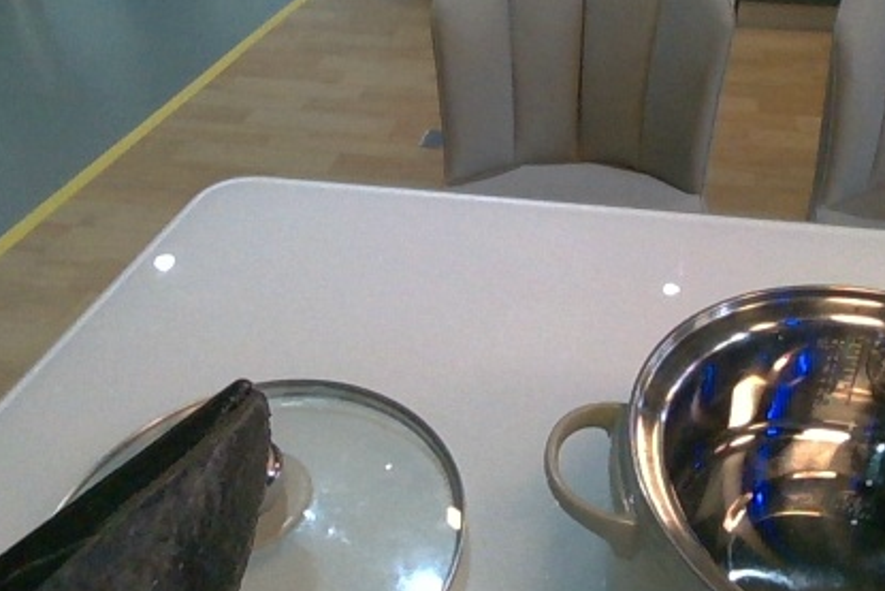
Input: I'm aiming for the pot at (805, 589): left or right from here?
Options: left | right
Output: right
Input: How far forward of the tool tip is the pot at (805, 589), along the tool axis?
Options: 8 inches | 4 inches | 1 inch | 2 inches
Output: 8 inches
